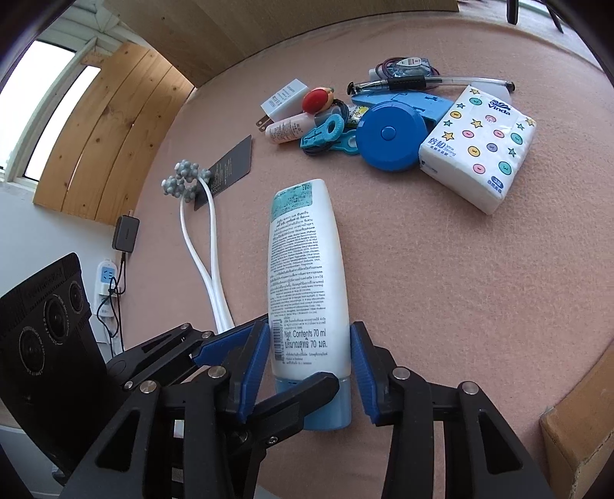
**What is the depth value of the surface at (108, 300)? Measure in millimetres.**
371 mm.

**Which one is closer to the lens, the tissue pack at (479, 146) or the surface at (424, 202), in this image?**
The tissue pack at (479, 146).

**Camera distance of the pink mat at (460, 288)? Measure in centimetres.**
11.1 cm.

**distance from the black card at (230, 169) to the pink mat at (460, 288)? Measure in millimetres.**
236 mm.

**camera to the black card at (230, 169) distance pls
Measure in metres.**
0.230 m.

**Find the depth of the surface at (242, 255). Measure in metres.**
0.197 m.

